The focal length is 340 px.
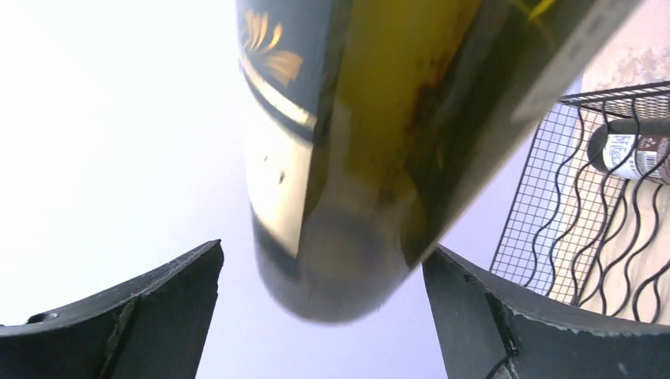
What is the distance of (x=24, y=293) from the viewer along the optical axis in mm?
523

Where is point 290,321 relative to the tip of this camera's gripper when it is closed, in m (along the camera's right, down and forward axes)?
(-0.076, 0.192, 0.417)

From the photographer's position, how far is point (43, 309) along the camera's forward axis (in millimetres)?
526

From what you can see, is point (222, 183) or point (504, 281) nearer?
point (504, 281)

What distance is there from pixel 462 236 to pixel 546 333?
1.851ft

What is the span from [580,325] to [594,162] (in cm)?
48.9

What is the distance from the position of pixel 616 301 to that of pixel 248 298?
0.531 meters

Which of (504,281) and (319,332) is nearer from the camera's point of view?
(504,281)

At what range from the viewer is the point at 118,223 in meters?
0.540

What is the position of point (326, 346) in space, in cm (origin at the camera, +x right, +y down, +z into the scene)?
(-2.3, 25.6, 56.4)

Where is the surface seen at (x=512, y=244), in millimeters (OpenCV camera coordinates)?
(305, 92, 598)

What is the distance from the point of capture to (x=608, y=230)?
0.475 meters

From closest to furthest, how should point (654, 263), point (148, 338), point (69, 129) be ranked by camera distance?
point (148, 338)
point (654, 263)
point (69, 129)

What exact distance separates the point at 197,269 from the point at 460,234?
543mm

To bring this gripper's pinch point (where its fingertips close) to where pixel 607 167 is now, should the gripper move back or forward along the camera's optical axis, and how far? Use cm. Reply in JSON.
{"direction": "forward", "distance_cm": 27.4}

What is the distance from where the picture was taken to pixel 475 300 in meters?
0.093

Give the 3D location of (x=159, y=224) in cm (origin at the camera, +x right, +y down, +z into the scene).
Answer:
(-29.4, 5.2, 54.7)

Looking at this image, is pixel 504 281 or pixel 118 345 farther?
pixel 504 281

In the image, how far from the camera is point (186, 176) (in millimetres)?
535

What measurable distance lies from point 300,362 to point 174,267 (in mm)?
519

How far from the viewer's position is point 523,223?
60.3 centimetres

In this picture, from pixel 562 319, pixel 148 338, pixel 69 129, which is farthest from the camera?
pixel 69 129

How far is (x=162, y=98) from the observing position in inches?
19.92

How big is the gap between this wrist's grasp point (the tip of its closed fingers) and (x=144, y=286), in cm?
7.2

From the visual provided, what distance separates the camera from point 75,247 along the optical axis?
538mm

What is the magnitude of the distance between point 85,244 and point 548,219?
782 mm

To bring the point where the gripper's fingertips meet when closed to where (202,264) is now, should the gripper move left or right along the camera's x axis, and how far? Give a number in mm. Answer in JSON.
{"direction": "left", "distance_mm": 43}
